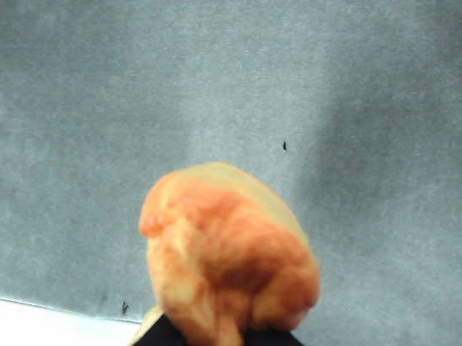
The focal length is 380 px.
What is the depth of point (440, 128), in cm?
21.8
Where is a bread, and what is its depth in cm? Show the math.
Location: (225, 256)
Opposite edges: (161, 308), (308, 245)
Apparent size = √((308 - 161)² + (308 - 245)²) = 160 px
True size ≈ 3.8 cm
Distance = focal length · true size / apparent size = 380 · 3.8 / 160 = 9.0 cm
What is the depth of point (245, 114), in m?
0.25
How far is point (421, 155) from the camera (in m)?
0.22
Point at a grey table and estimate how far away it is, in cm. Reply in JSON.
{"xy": [65, 127], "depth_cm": 29.3}
